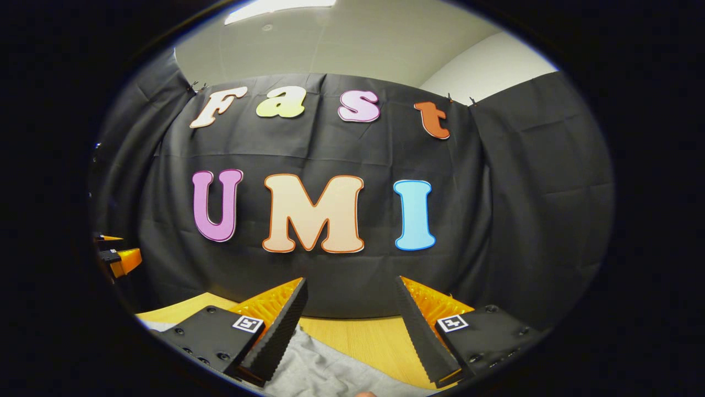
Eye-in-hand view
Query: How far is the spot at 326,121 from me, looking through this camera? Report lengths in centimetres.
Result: 68.1 cm.
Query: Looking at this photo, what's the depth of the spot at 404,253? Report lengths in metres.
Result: 0.614 m.
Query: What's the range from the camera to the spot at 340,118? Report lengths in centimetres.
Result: 69.0 cm.
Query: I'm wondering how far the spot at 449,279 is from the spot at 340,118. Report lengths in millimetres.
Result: 909 mm.
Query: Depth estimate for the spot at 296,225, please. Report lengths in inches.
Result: 23.7 in.
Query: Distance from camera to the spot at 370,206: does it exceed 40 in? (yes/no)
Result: No.
